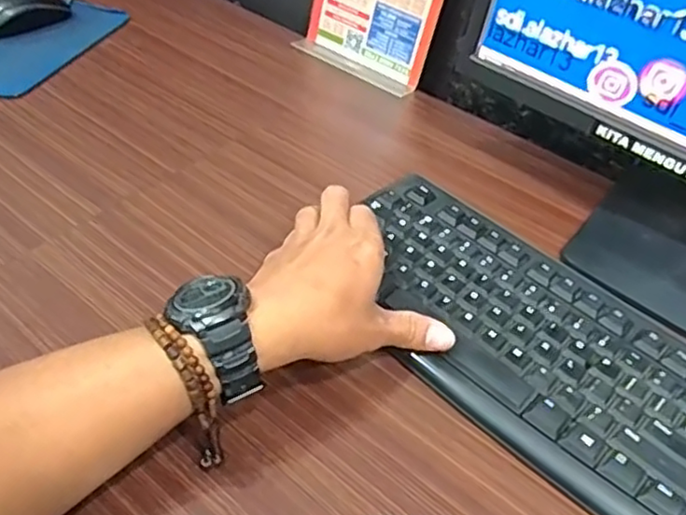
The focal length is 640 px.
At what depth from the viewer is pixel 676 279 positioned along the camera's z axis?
51.1cm

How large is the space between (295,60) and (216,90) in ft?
0.370

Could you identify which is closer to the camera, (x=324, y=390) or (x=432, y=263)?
(x=324, y=390)

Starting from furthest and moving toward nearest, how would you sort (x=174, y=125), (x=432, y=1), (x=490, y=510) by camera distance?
(x=432, y=1) → (x=174, y=125) → (x=490, y=510)

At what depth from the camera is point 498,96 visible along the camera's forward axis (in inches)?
26.81

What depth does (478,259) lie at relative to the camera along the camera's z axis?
0.480 meters

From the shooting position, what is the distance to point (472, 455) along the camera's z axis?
1.266ft

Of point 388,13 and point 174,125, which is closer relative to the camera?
point 174,125

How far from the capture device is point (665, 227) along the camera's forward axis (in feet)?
1.792

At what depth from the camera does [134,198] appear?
51.1cm

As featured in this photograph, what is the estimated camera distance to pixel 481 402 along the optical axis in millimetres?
401

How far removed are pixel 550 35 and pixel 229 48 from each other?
34.3 cm

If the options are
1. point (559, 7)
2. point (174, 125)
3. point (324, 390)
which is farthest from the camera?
point (174, 125)

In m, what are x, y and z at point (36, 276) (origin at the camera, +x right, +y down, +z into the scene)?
(-0.219, 0.014, 0.441)

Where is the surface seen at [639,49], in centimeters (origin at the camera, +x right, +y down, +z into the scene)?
(20.9, -14.7, 47.7)

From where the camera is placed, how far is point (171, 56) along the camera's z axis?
678 mm

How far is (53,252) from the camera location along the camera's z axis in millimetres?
454

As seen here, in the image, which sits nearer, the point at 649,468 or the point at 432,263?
the point at 649,468

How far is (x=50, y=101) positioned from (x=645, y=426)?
55.7 cm

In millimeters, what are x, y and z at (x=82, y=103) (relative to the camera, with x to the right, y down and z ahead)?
(-249, -147, 595)

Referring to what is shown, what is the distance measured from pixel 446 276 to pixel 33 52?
0.486 m

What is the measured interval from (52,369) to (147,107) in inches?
14.07

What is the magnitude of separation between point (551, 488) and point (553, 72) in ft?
1.039
